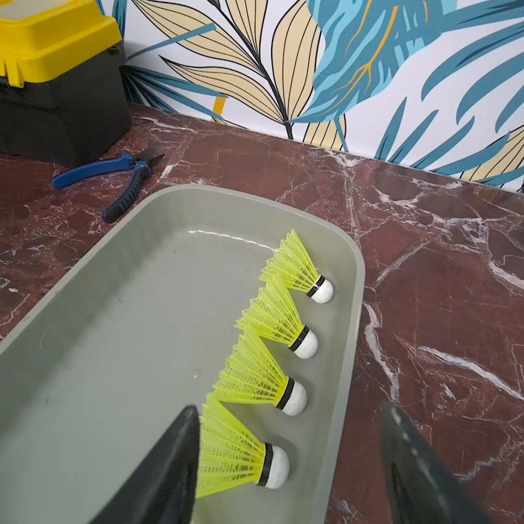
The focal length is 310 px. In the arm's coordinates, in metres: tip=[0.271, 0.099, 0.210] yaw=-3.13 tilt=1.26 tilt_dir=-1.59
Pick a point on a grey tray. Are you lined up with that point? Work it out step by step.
Grey tray: at (45, 430)
Where the gripper would land if lowered straight down: (267, 515)
Gap right in the image ≈ -0.185 m
Gap up in the image ≈ 0.048 m
Image right, in the arm's axes = (cos(yaw), sin(yaw)) = (cos(-3.13), sin(-3.13)) = (-1.000, -0.012)
Image up, in the arm's axes = (-sin(yaw), cos(yaw)) = (0.012, -1.000)
Move = gap right × image right + gap up × image up = -0.185 × (-1.000, -0.012) + 0.048 × (0.012, -1.000) = (0.186, -0.046) m
Goal = tip + move = (0.271, 0.099) + (0.186, -0.046) = (0.457, 0.053) m
Length of the move = √(0.186² + (-0.046)²) = 0.192 m
Lined up (within 0.02 m)? 0.192 ≥ 0.02, so no
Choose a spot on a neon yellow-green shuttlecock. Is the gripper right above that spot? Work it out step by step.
Neon yellow-green shuttlecock: at (254, 382)
Where the gripper would land if lowered straight down: (267, 515)
Gap right in the image ≈ -0.016 m
Gap up in the image ≈ 0.075 m
Image right, in the arm's axes = (cos(yaw), sin(yaw)) = (cos(-3.13), sin(-3.13)) = (-1.000, -0.012)
Image up, in the arm's axes = (-sin(yaw), cos(yaw)) = (0.012, -1.000)
Move = gap right × image right + gap up × image up = -0.016 × (-1.000, -0.012) + 0.075 × (0.012, -1.000) = (0.017, -0.075) m
Goal = tip + move = (0.271, 0.099) + (0.017, -0.075) = (0.288, 0.024) m
Length of the move = √(0.017² + (-0.075)²) = 0.077 m
Lined up (within 0.02 m)? 0.077 ≥ 0.02, so no
